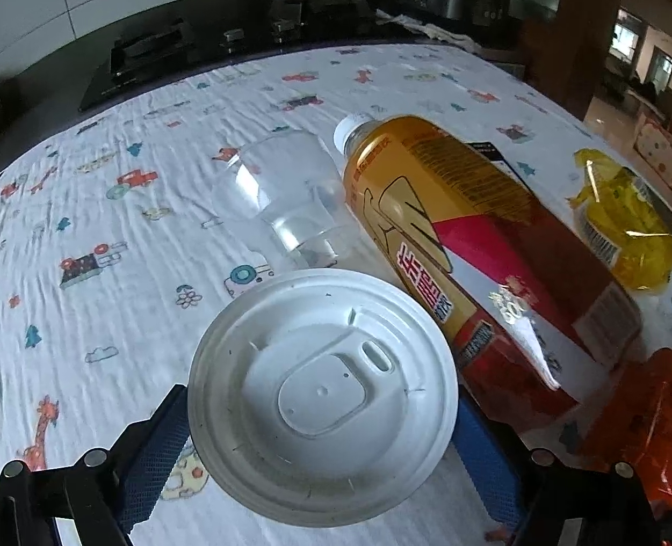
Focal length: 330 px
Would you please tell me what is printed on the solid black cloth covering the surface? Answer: The cloth is white, with colorful cartoon pictures.
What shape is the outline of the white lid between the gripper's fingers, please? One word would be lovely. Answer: Round
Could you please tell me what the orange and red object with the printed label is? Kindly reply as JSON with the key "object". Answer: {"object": "drink bottle"}
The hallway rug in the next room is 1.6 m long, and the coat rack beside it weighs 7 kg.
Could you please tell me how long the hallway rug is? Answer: The hallway rug is 1.6 m long.
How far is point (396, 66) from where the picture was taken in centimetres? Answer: approximately 37.9 cm
